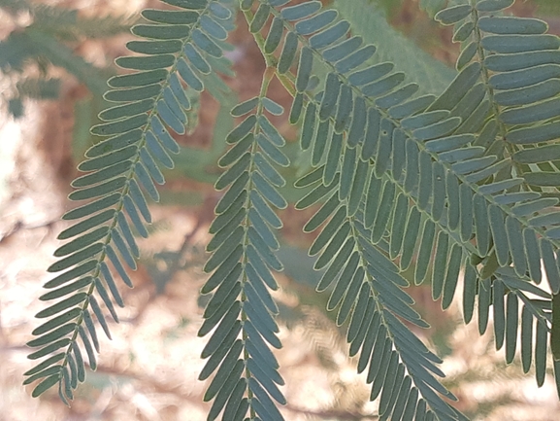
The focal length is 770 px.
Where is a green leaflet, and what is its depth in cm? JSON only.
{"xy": [511, 25], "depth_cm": 12.1}
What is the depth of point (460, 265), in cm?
13.6
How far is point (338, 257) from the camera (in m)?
0.147
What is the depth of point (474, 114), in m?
0.123
